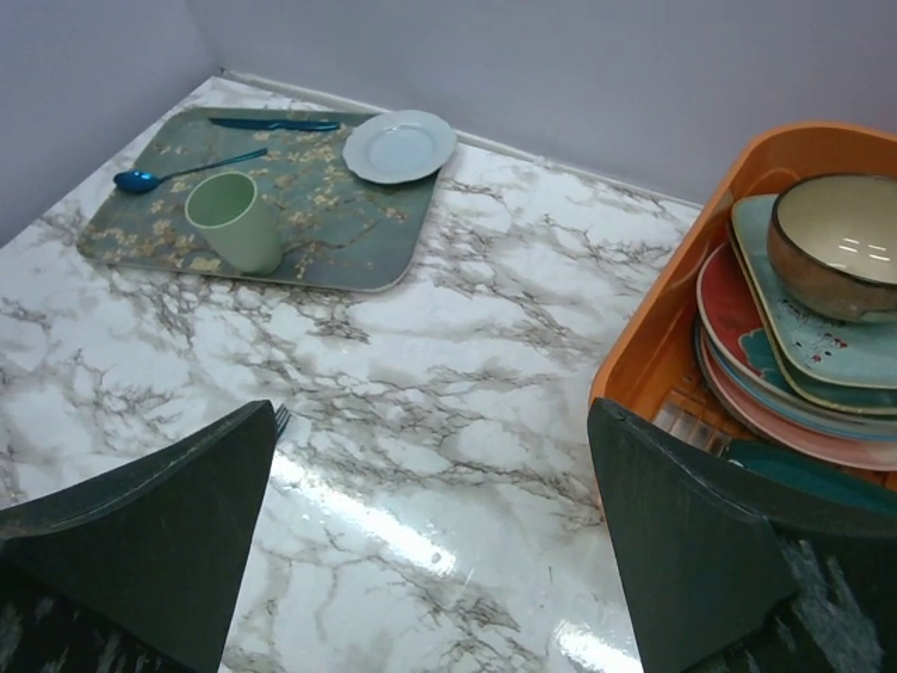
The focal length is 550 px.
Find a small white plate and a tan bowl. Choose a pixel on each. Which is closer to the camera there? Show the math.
Small white plate: at (402, 146), depth: about 73.7 cm
Tan bowl: at (833, 227), depth: about 41.0 cm
Depths: 41.0 < 73.7
Answer: tan bowl
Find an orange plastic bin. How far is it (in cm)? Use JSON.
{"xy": [662, 384], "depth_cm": 50.1}
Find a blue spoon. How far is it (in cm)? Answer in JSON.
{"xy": [135, 181], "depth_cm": 74.5}
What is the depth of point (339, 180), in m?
0.724
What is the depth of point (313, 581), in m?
0.461
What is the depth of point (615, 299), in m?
0.584
